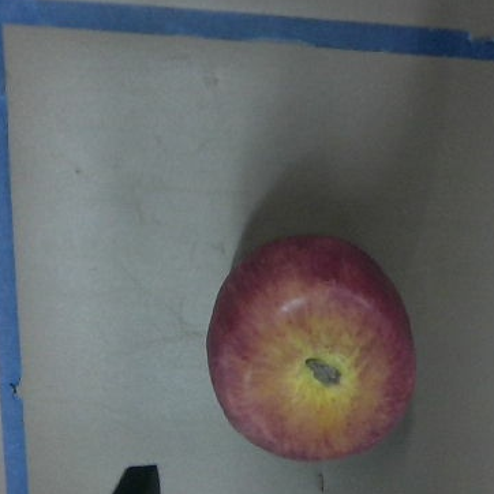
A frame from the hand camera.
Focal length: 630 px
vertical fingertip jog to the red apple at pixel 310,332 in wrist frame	1.0 inches up
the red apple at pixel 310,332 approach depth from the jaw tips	1.7 inches
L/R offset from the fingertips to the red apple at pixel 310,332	0.4 inches to the left
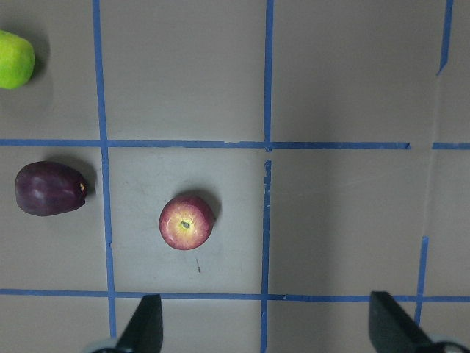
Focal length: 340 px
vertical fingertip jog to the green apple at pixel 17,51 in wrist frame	7.2 inches up
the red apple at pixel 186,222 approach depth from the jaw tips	11.5 inches
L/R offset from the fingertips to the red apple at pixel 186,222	3.2 inches to the left
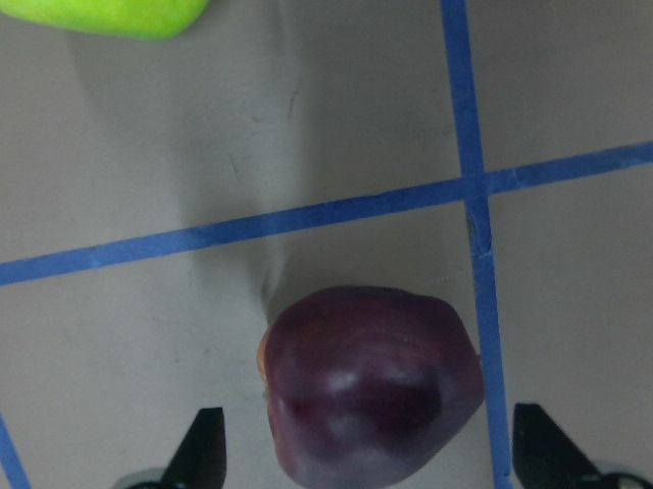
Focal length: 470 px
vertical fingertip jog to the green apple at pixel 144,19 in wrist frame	5.0 inches up
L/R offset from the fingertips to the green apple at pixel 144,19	2.6 inches to the left
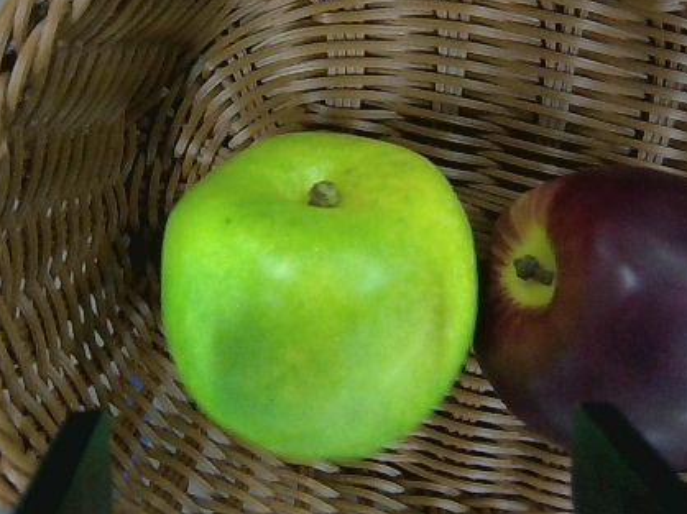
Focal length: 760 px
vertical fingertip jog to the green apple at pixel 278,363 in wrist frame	0.2 inches up
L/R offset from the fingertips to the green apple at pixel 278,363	0.5 inches to the left
